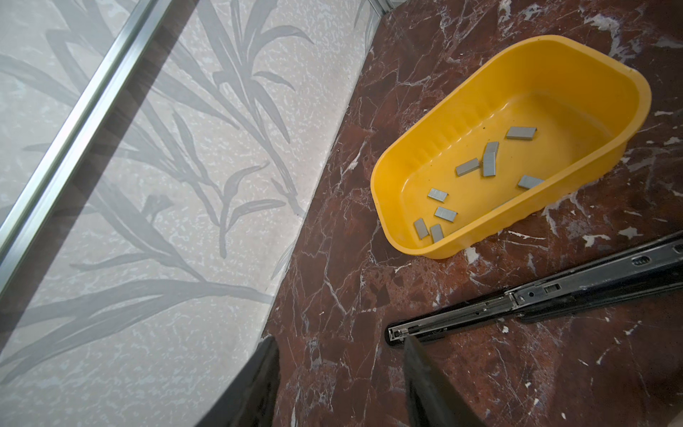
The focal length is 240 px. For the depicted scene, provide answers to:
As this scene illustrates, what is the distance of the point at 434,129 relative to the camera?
33.5 centimetres

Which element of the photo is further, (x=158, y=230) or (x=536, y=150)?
(x=158, y=230)

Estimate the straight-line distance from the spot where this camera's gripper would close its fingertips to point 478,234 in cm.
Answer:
21.5

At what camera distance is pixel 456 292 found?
0.279m

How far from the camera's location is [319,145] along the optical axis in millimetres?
622

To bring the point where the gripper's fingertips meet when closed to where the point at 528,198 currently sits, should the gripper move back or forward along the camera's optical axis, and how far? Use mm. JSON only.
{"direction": "forward", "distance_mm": 112}

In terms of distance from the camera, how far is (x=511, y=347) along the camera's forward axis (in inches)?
8.97

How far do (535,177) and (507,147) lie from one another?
5.0 centimetres

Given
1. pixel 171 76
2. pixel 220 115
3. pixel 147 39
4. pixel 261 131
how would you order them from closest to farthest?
pixel 147 39 → pixel 171 76 → pixel 220 115 → pixel 261 131

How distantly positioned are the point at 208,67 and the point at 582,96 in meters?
0.559

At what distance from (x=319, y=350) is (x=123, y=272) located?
0.349 meters

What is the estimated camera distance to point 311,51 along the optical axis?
0.588 meters

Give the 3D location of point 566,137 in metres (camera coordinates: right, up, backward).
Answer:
(0.241, 0.075, -0.255)

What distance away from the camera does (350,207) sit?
0.466 meters

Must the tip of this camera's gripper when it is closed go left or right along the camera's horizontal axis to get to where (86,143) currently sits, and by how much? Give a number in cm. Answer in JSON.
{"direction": "left", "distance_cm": 35.4}

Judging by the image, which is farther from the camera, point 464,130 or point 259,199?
point 259,199

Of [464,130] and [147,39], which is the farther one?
[147,39]

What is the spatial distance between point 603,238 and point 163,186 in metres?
0.591

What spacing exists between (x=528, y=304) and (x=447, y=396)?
20.0 centimetres

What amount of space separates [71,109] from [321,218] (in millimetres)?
419

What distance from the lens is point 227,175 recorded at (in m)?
0.492

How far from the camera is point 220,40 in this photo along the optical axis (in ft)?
1.522

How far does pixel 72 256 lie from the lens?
36.2 centimetres

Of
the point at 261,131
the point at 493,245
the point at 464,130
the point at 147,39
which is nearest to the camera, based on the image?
the point at 493,245

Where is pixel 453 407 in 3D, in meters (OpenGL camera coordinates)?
(0.028, -0.046, -0.060)

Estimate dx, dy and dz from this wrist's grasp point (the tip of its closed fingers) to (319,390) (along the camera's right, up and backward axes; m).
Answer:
(-0.030, -0.202, -0.269)

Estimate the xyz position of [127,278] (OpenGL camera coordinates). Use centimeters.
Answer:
(-36.0, -10.4, -40.4)
